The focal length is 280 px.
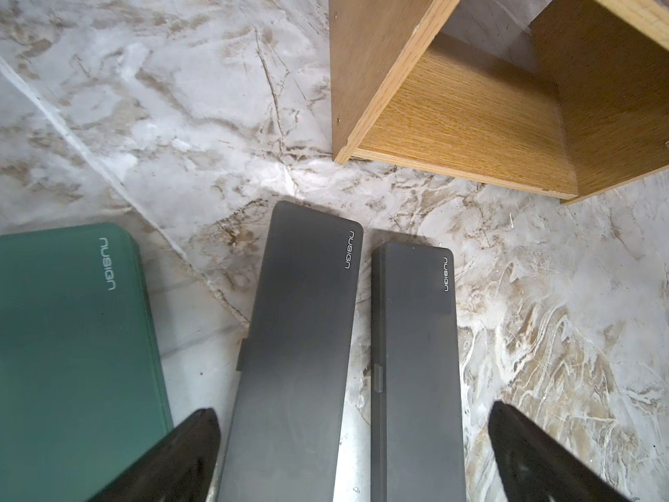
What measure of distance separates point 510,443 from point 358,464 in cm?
16.3

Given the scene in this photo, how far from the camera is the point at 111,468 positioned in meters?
0.14

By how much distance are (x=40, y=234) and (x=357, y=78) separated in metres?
0.20

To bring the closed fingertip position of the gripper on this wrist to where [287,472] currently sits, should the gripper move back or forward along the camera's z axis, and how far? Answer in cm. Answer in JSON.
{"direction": "forward", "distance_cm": 7.2}

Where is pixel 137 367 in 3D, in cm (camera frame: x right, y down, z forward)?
(-10.3, 5.8, 15.5)

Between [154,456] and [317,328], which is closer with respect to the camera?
[154,456]

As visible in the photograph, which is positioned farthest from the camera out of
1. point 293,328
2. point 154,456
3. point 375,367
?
point 375,367

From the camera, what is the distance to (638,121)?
0.897 feet

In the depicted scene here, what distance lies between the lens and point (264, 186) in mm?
224

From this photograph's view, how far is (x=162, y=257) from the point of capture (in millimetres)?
192

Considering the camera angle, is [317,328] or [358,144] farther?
[358,144]

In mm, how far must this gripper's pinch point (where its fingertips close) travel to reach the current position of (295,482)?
109

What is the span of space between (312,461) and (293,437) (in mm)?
18

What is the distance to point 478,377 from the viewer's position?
0.826 ft

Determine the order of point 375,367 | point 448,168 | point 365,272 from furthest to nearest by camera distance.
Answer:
point 448,168, point 365,272, point 375,367

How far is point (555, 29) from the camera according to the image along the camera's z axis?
1.179 feet

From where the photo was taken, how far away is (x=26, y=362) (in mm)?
142

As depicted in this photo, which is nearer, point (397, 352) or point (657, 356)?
point (397, 352)

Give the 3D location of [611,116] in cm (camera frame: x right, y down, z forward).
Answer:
(30.8, -13.9, 29.6)

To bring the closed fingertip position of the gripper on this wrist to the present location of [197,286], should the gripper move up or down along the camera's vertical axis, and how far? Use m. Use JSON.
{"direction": "up", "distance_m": 0.031}

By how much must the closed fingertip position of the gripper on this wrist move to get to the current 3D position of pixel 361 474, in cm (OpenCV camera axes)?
(1.3, 10.1, 11.0)

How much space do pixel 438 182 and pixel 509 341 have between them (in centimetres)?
16.8

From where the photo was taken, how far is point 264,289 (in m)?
0.18

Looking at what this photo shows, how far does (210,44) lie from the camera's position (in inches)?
9.19

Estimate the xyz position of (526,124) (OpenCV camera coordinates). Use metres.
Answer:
(0.223, -0.137, 0.317)

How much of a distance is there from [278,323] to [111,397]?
0.287ft

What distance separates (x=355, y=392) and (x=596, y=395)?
304mm
